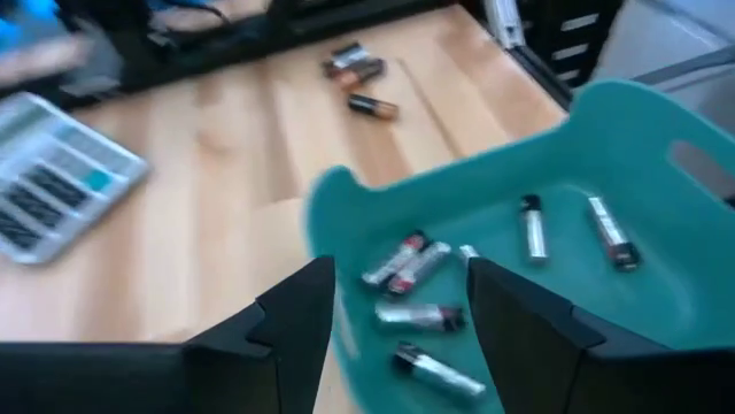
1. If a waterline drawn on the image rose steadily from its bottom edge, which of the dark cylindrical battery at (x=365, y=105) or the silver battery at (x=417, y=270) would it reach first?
The silver battery.
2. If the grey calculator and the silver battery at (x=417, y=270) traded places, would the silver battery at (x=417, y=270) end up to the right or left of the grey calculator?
Left.
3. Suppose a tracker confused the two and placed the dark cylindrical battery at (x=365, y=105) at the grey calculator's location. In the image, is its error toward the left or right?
Left.
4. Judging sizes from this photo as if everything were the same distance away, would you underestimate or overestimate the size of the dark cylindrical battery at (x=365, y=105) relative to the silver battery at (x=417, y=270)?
Underestimate.
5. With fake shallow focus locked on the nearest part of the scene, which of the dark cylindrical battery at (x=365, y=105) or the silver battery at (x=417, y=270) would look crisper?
The silver battery.
